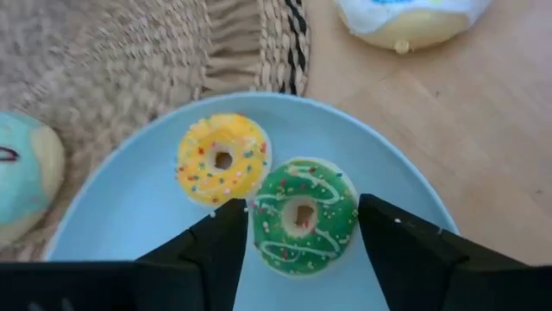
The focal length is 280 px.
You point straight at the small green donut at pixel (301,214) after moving 0.2 centimetres to the left and 0.4 centimetres down.
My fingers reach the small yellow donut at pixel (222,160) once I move 3.7 centimetres to the left, 1.0 centimetres up and 2.7 centimetres forward.
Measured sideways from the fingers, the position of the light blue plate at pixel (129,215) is 8.7 centimetres to the left.
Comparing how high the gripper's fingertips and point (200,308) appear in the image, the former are higher.
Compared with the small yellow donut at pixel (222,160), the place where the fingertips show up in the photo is lower.
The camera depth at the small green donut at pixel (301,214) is 11.2 centimetres.
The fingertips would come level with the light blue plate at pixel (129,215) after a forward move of 2.8 centimetres.
